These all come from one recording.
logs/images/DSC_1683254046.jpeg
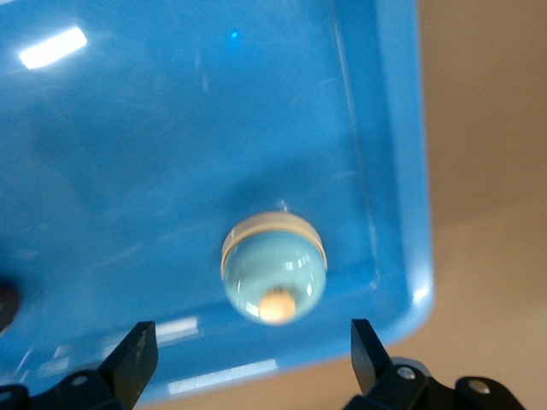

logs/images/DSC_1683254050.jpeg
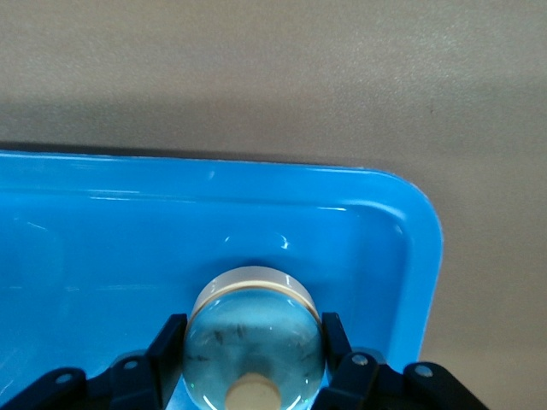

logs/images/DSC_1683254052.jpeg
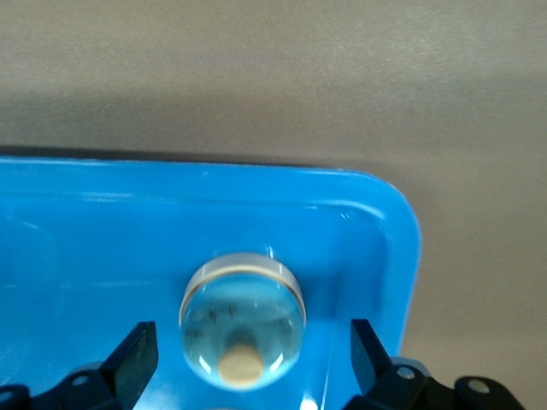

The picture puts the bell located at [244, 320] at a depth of fourteen centimetres.
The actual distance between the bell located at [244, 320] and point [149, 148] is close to nine centimetres.
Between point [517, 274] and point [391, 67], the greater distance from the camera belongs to point [517, 274].
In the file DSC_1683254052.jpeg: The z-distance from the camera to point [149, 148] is fifteen centimetres.
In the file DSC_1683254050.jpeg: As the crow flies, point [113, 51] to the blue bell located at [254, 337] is thirteen centimetres.
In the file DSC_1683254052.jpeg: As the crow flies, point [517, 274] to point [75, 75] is twenty-four centimetres.
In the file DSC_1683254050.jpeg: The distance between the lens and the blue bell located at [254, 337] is twelve centimetres.
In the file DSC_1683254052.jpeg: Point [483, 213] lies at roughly seventeen centimetres from the camera.
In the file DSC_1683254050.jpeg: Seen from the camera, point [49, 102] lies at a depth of fourteen centimetres.
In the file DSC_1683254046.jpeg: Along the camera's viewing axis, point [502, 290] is twenty-five centimetres out.
